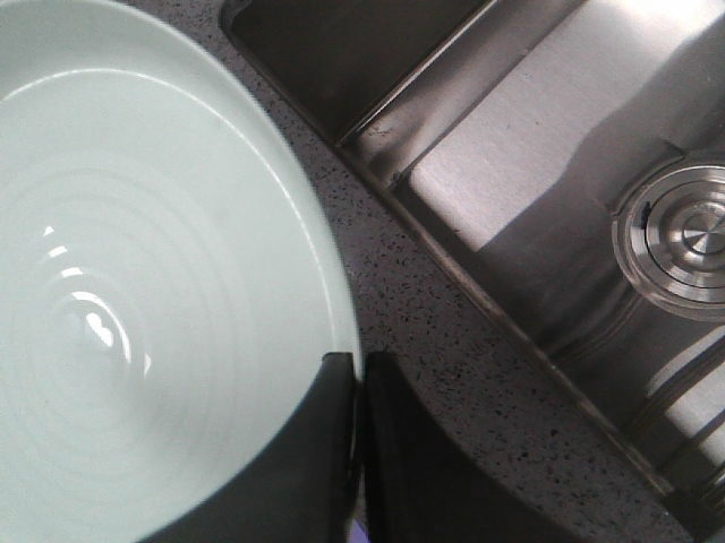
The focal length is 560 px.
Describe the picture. A pale round dish is close to the camera above a dark speckled countertop, with a metal sink and its drain to the right and dark gripper fingers at the bottom.
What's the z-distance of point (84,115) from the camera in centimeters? 14.4
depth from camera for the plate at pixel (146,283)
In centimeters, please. 14.1
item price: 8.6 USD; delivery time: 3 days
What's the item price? The item price is 8.6 USD.
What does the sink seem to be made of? Shiny metal, likely stainless steel
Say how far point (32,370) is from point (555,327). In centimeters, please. 40.1
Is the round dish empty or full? The round dish is empty.
